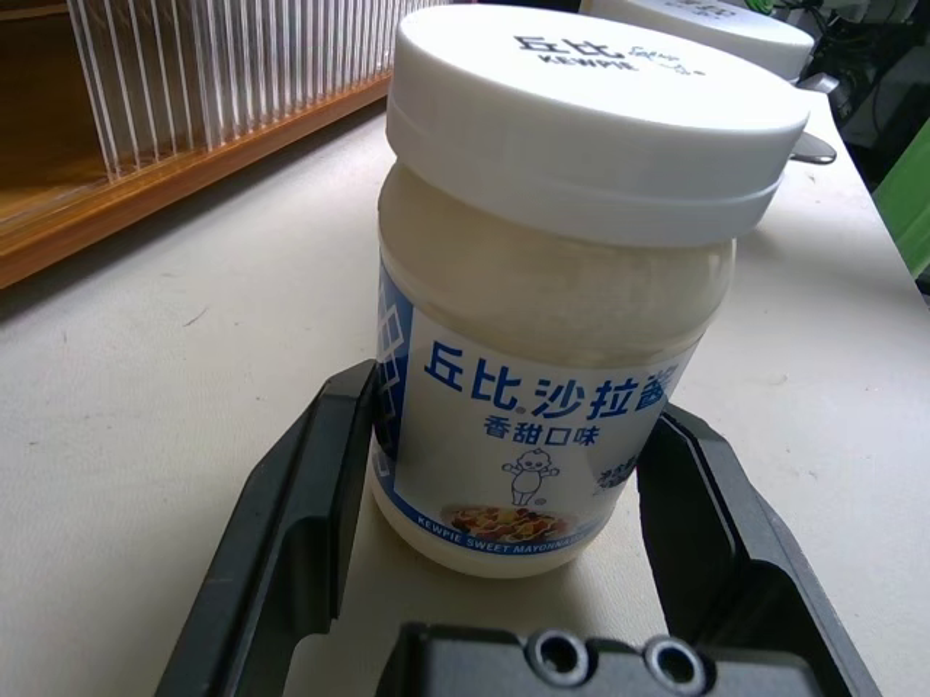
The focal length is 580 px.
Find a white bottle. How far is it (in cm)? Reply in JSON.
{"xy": [586, 166], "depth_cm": 5.9}
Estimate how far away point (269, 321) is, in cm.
17.9
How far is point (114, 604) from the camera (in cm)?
10.6
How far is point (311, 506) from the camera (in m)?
0.071
